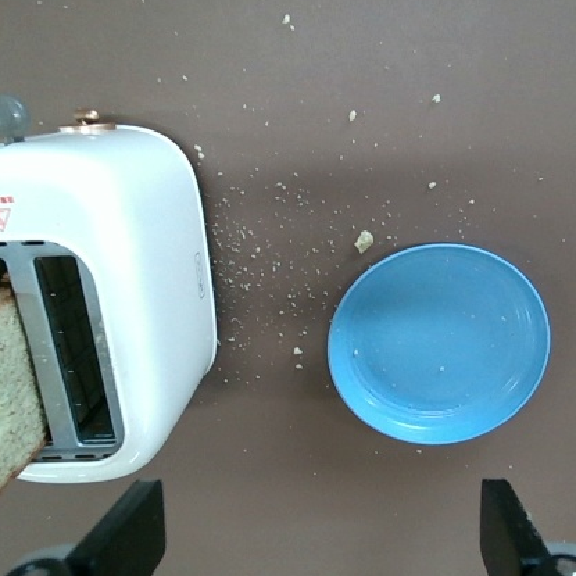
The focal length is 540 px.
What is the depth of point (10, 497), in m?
0.560
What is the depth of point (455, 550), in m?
0.588
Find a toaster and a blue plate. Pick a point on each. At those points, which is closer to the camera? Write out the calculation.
Toaster: at (83, 211), depth: about 29.7 cm
Blue plate: at (442, 336), depth: about 49.2 cm
Comparison: 29.7 < 49.2
Answer: toaster
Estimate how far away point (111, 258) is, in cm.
30.8
